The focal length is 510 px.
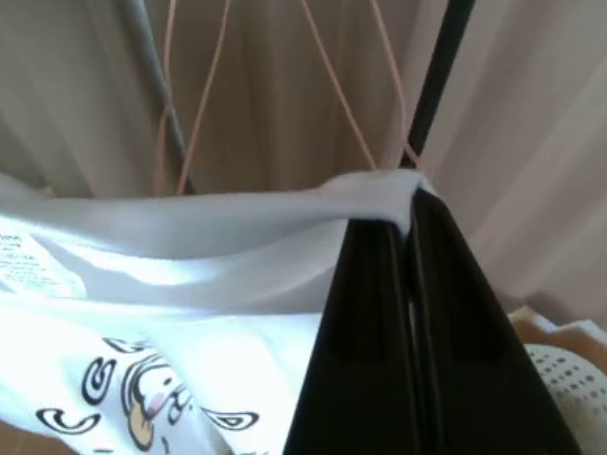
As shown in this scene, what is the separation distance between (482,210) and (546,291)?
0.400m

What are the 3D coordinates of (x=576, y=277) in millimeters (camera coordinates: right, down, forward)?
(630, 116, 1112)

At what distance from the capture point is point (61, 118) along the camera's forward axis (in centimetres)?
102.4

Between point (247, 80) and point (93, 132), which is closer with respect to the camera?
point (247, 80)

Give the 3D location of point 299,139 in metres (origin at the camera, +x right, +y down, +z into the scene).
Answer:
(-0.004, -0.159, 0.935)

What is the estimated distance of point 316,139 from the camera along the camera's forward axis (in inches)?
37.94

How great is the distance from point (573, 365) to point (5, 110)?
132.8 centimetres

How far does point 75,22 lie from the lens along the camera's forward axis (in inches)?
33.42

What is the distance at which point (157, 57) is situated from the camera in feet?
2.655

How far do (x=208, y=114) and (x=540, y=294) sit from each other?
900 millimetres

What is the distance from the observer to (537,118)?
0.725m

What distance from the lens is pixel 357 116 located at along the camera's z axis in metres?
0.879

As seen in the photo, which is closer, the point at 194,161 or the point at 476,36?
the point at 476,36

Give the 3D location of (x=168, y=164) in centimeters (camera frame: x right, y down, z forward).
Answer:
(-27.4, -12.9, 108.7)

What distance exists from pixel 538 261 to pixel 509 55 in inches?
21.08

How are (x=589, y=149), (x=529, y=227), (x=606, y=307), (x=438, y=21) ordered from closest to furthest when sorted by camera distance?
(x=438, y=21) → (x=589, y=149) → (x=529, y=227) → (x=606, y=307)

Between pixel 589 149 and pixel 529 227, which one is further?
pixel 529 227

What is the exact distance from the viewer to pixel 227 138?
998mm

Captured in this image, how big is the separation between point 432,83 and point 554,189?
0.586m

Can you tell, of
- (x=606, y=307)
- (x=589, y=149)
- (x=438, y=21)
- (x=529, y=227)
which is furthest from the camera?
(x=606, y=307)

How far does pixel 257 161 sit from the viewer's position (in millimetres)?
1089

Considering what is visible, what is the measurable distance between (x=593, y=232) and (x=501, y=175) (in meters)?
0.236

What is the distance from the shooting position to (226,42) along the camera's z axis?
80.1 centimetres
